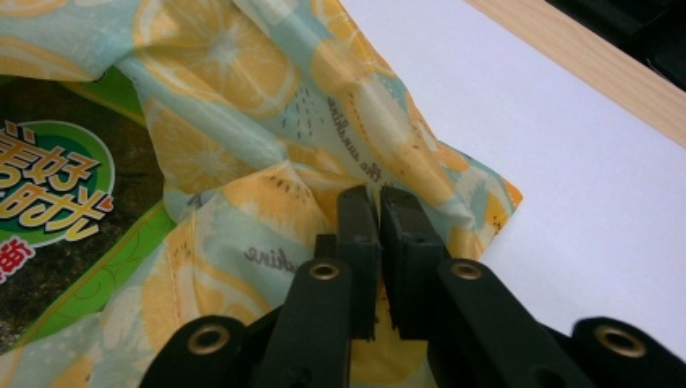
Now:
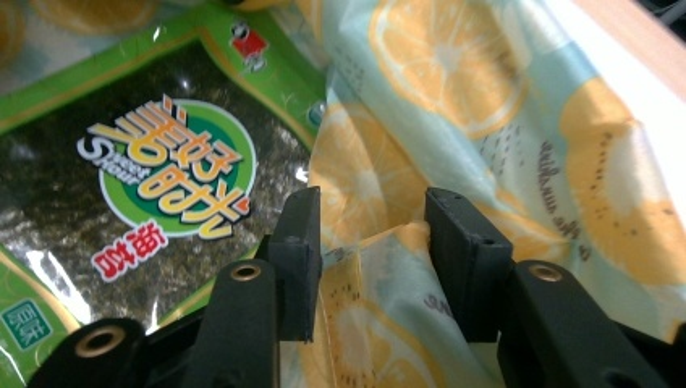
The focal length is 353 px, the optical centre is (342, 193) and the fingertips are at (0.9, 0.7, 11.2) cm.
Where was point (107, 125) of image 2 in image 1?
out of view
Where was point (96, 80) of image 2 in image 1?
out of view
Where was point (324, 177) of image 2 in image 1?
[168, 166]
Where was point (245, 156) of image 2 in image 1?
[102, 160]
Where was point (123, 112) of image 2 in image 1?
out of view
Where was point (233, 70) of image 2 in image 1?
[77, 86]
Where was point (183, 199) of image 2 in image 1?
[45, 211]
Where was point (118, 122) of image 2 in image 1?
out of view
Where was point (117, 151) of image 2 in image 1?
out of view
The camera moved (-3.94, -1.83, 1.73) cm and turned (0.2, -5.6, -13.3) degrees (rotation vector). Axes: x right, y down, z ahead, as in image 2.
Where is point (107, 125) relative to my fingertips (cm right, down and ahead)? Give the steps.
Match in image 1: out of view, so can't triangulate
Depth by eye ≈ 12.0 cm
Right of the camera = (x - centre x) × depth / focal length = (107 - 342) × 12.0 / 353 = -8.0 cm
Down from the camera = (y - centre y) × depth / focal length = (125 - 193) × 12.0 / 353 = -2.3 cm
Offset = (right, down, depth) - fingertips = (-8.0, -2.3, 12.0) - (0.9, 0.7, 11.2) = (-8.9, -3.0, 0.8) cm
Is that point where the fingertips would close? no
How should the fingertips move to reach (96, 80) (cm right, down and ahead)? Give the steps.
Match in image 1: out of view, so can't triangulate
Depth by eye ≈ 12.2 cm
Right of the camera = (x - centre x) × depth / focal length = (96 - 342) × 12.2 / 353 = -8.5 cm
Down from the camera = (y - centre y) × depth / focal length = (80 - 193) × 12.2 / 353 = -3.9 cm
Offset = (right, down, depth) - fingertips = (-8.5, -3.9, 12.2) - (0.9, 0.7, 11.2) = (-9.4, -4.6, 1.0) cm
Is that point where the fingertips would close? no
